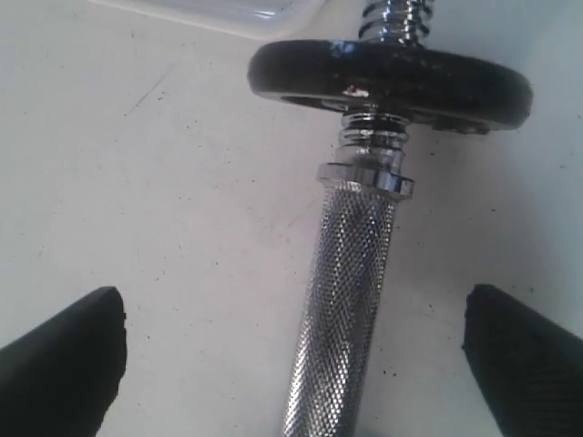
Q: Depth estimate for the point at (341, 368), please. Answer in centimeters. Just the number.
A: 13.9
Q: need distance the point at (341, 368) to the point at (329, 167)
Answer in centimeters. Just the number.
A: 6.3
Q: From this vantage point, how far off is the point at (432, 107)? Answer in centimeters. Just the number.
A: 11.4
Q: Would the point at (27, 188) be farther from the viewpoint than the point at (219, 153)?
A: yes
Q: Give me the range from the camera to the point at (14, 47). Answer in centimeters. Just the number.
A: 30.2
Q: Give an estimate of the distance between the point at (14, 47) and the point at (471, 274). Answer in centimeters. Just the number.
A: 31.3
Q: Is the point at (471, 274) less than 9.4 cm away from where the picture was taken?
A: no
